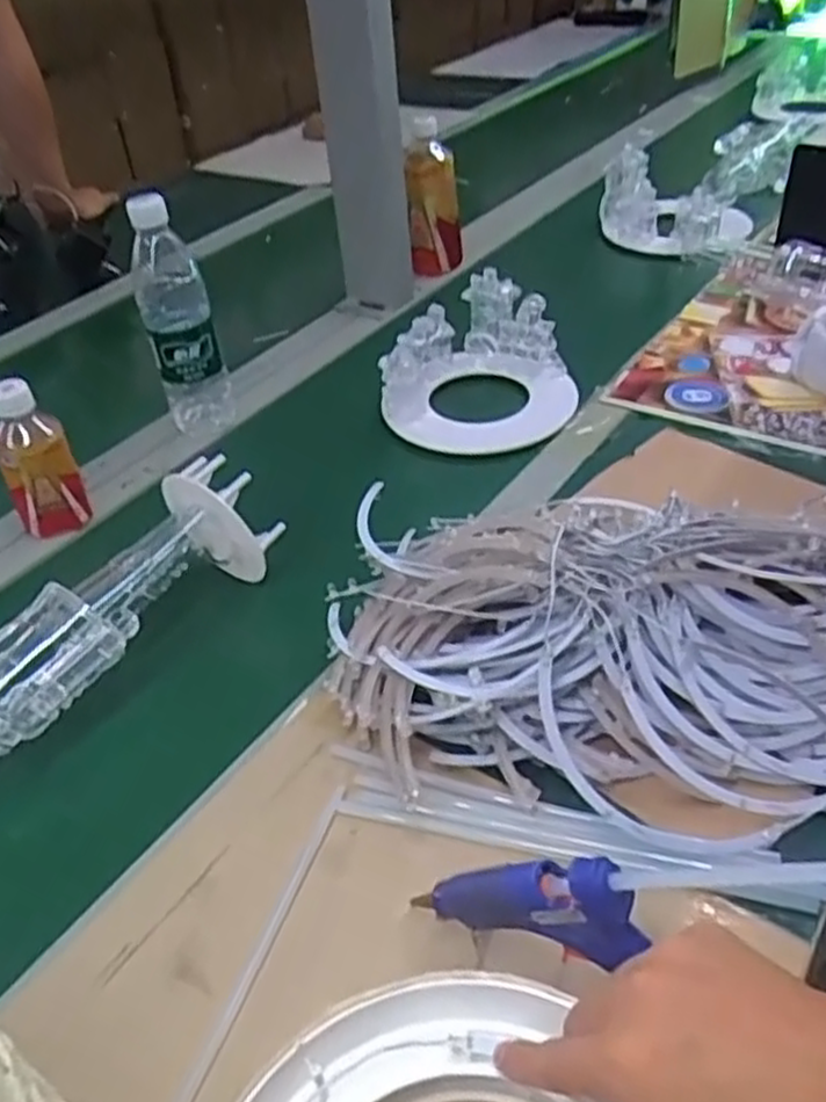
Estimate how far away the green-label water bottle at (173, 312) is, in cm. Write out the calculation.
Endpoints: (141, 192), (209, 431)
Physical size ≈ 23.6 cm
Apparent size = √((209 - 141)² + (431 - 192)²) = 248 px
Focal length ≈ 870 px
Depth = focal length · physical size / apparent size = 870 · 23.6 / 248 = 82.8 cm
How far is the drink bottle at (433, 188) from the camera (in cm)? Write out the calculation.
Endpoints: (425, 116), (438, 277)
Physical size ≈ 20.3 cm
Apparent size = √((438 - 425)² + (277 - 116)²) = 162 px
Depth = focal length · physical size / apparent size = 870 · 20.3 / 162 = 109.0 cm
